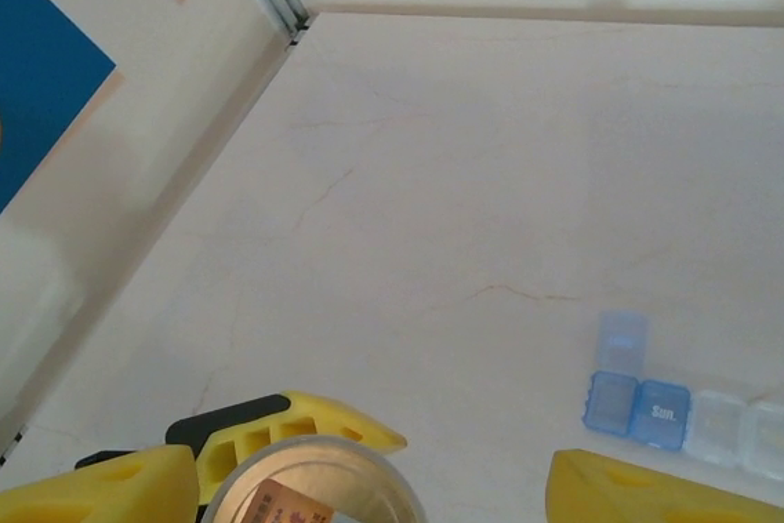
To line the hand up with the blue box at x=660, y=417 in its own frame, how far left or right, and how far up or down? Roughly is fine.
right by 18 cm / down by 15 cm
